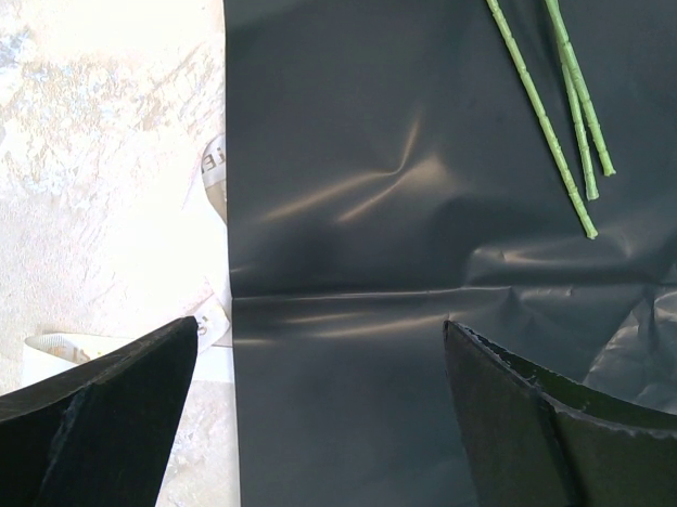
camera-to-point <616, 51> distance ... 10.6 inches
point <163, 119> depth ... 10.2 inches
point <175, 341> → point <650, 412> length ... 4.6 inches
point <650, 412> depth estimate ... 2.8 inches
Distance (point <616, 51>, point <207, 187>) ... 10.9 inches
